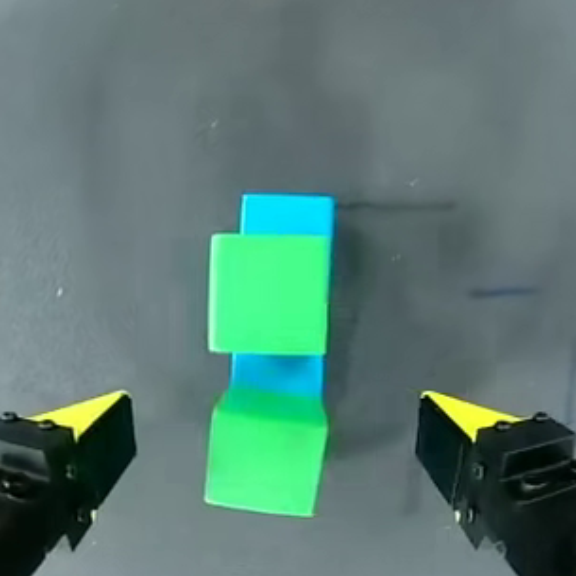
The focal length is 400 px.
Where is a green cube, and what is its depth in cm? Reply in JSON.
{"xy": [267, 276], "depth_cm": 9.9}
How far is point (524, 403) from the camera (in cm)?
15.0
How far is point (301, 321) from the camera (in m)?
0.099
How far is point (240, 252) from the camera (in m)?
0.100
